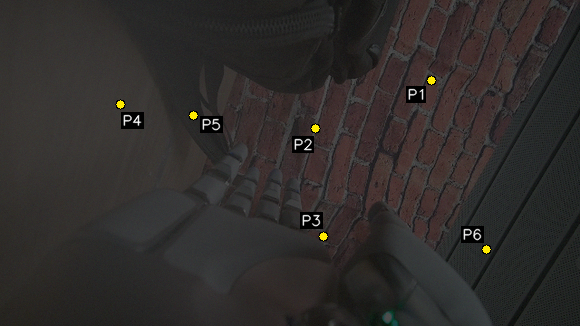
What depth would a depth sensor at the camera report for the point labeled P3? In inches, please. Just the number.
25.2
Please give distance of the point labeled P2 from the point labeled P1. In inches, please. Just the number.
14.7
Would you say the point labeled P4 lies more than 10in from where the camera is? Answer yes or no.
no
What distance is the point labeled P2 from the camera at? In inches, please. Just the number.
21.6
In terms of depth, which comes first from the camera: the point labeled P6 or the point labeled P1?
point labeled P1
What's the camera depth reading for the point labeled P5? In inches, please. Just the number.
10.4
